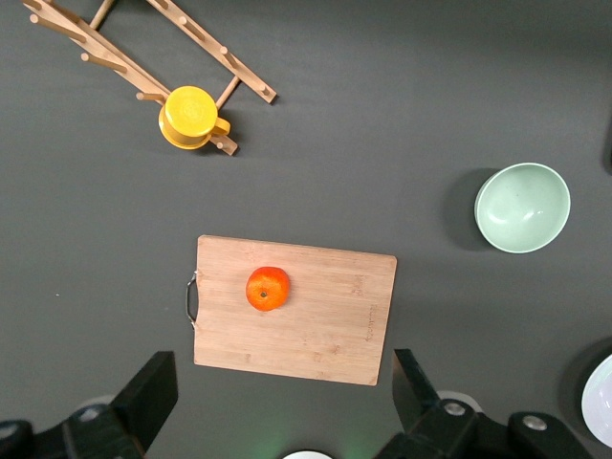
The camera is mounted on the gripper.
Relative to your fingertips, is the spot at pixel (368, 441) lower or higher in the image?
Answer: Lower.
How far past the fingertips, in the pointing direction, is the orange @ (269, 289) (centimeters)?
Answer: 40.2 centimetres.
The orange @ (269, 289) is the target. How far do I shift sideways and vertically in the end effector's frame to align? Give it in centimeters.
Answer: Left: 5.1 centimetres and down: 5.9 centimetres.
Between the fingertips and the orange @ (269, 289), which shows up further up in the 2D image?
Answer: The orange @ (269, 289).
